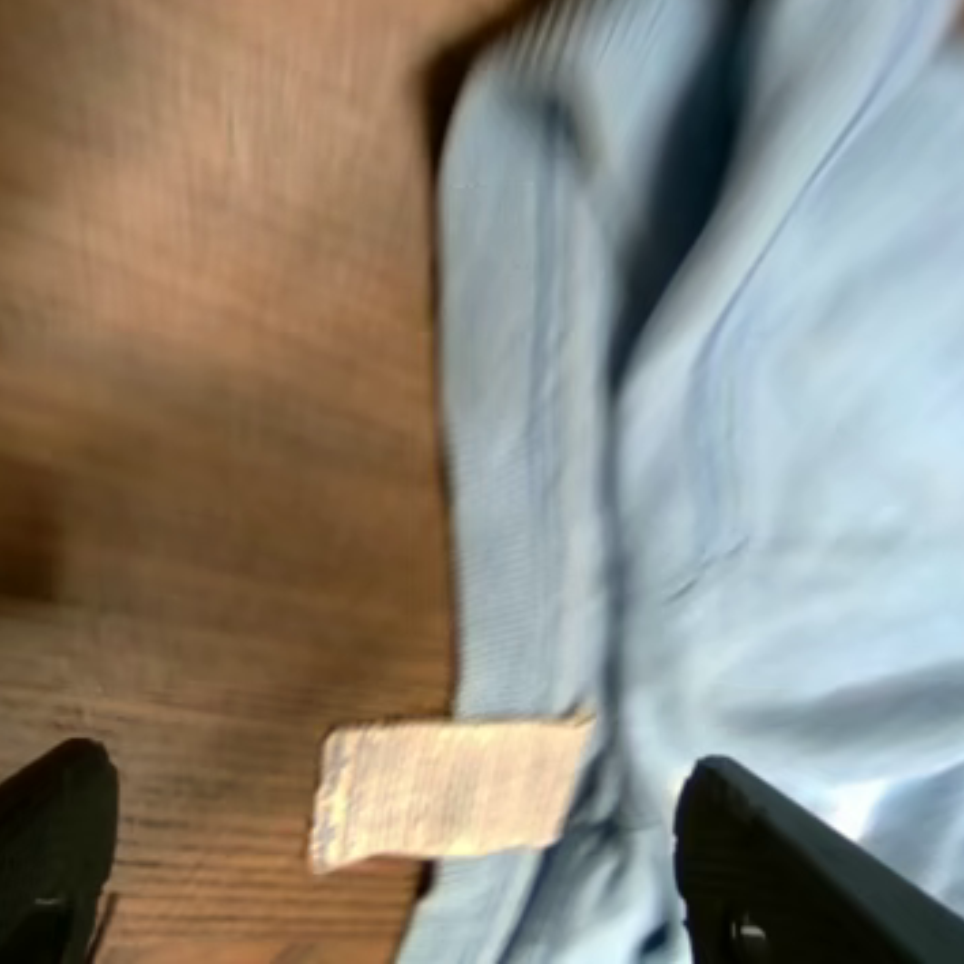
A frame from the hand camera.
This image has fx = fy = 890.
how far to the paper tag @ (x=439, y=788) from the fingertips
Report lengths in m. Estimated at 0.056 meters.
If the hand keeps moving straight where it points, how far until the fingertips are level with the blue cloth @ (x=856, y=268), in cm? 7.2 centimeters from the fingertips.
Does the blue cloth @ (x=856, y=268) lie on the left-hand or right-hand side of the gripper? Right, I think.
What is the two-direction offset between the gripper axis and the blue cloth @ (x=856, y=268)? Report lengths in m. Shift 0.074 meters right and 0.040 meters up.
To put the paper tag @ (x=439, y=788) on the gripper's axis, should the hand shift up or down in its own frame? You'd move down.
